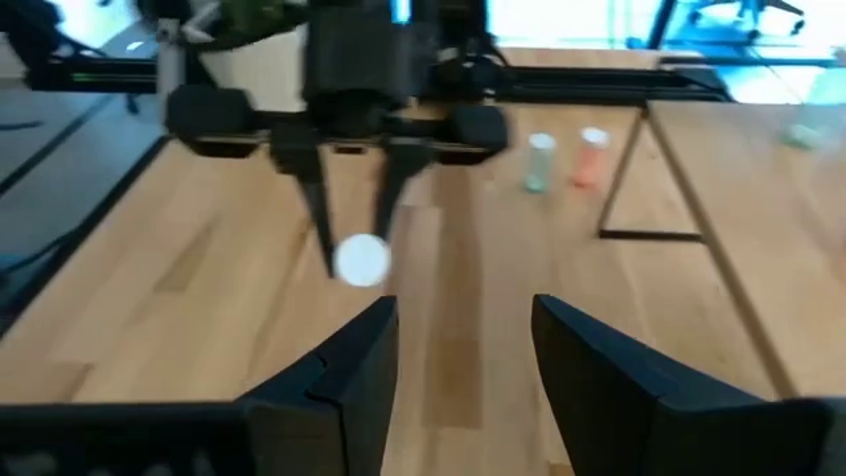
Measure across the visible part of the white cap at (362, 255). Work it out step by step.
True size ≈ 2.3 cm
Opposite edges: (362, 234), (362, 286)
Apparent size = 286 - 234 = 52 px
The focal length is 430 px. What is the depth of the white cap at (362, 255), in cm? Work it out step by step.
Distance from the camera = focal length × true size / apparent size = 430 × 2.3 / 52 = 19.0 cm
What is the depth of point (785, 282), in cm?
20.9
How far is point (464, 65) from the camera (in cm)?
59.1
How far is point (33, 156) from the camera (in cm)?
194.9
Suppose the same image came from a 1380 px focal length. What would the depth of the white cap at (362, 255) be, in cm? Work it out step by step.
Distance from the camera = focal length × true size / apparent size = 1380 × 2.3 / 52 = 61.0 cm
